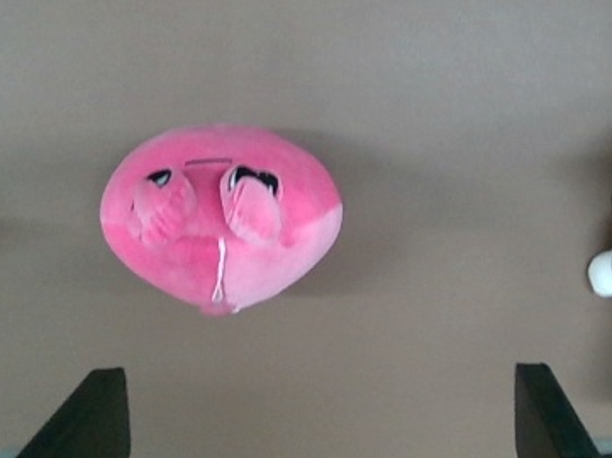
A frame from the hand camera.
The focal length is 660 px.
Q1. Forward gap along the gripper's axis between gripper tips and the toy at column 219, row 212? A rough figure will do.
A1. 29 centimeters in the pointing direction.

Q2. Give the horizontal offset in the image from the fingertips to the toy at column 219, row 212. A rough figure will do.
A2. Estimate: 9 centimeters to the left.

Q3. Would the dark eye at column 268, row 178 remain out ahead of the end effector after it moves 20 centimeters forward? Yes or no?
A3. Yes

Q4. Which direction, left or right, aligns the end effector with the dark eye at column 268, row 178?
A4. The dark eye at column 268, row 178? left.

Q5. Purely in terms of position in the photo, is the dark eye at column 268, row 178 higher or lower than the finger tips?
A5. The dark eye at column 268, row 178 is higher in the photo.

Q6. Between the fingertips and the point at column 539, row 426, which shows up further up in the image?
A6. The fingertips are further up in the image.

